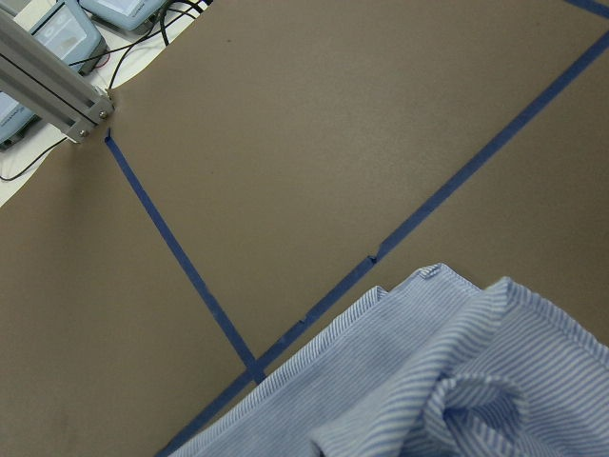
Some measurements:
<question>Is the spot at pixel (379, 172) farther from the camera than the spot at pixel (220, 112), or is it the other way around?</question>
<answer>spot at pixel (220, 112)</answer>
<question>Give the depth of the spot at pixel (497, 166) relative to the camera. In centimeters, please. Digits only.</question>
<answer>32.6</answer>
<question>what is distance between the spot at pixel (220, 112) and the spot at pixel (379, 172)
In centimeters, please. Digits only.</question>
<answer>19.5</answer>
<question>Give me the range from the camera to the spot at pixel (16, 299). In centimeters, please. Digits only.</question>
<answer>46.9</answer>
